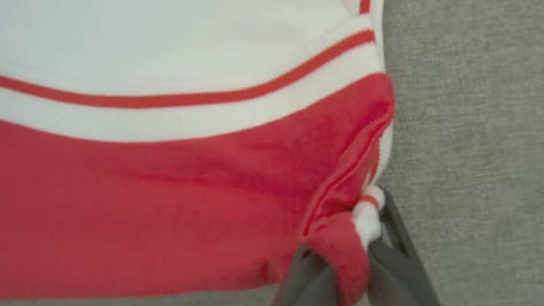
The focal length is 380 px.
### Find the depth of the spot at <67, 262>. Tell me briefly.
Depth: 13.2 centimetres.

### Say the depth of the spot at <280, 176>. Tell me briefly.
12.1 centimetres.

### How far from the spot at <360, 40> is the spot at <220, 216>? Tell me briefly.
7.1 centimetres or so.

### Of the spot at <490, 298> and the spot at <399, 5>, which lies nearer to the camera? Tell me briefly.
It looks like the spot at <490, 298> is nearer.

